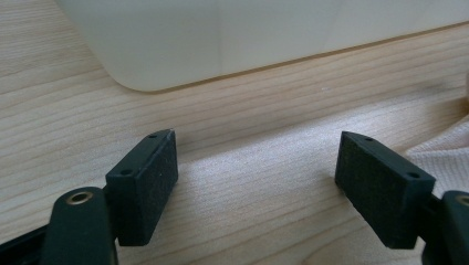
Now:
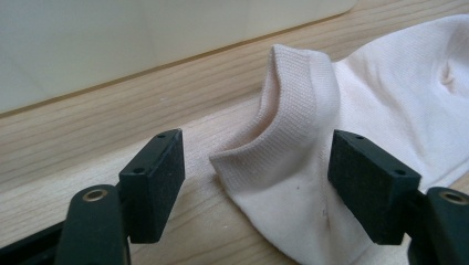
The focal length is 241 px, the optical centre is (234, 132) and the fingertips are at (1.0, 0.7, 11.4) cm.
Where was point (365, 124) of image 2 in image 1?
out of view
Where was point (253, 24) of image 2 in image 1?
[426, 18]
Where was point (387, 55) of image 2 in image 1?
out of view
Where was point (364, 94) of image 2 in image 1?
out of view
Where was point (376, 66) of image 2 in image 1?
out of view
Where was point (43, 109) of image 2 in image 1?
[209, 86]
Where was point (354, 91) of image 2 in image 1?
out of view
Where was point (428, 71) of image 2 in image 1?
out of view
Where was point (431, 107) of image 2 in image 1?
out of view
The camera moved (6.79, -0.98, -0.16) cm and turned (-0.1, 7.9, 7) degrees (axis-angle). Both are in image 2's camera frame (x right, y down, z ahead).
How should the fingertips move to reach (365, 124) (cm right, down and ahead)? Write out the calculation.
In image 1: out of view, so can't triangulate
Depth ≈ 11.7 cm
Right of the camera = (x − centre x) × depth ÷ focal length = (365 − 234) × 11.7 ÷ 241 = 6.4 cm
Down from the camera = (y − centre y) × depth ÷ focal length = (124 − 132) × 11.7 ÷ 241 = -0.4 cm
From the fingertips = (right, down, depth) − fingertips = (6.4, -0.4, 11.7) − (1.0, 0.7, 11.4) = (5.4, -1.1, 0.3) cm
If I closed now, would that point be between the fingertips? no
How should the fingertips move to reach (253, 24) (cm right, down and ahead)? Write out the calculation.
In image 1: (426, 18)
Lens distortion: small
Without the rotation = (426, 18) rotated by (0.1, -7.9, -7) degrees = (364, 9)
Disparity in x = 364 − 253 = 111 px
Pixels from centre = 364 − 234 = 130 px
Depth = (focal length × move right − pixels from centre × move ahead) ÷ disparity = (241 × 6.79 − 130 × (-0.16)) ÷ 111 = (1636.39 − (-20.8)) ÷ 111 = 1657.19 ÷ 111 = 14.9 cm
Right of the camera = (x − centre x) × depth ÷ focal length = (253 − 234) × 14.9 ÷ 241 = 1.2 cm
Down from the camera = (y − centre y) × depth ÷ focal length = (24 − 132) × 14.9 ÷ 241 = -6.7 cm
From the fingertips = (right, down, depth) − fingertips = (1.2, -6.7, 14.9) − (1.0, 0.7, 11.4) = (0.2, -7.4, 3.5) cm
If I closed now, would that point be between the fingertips? no
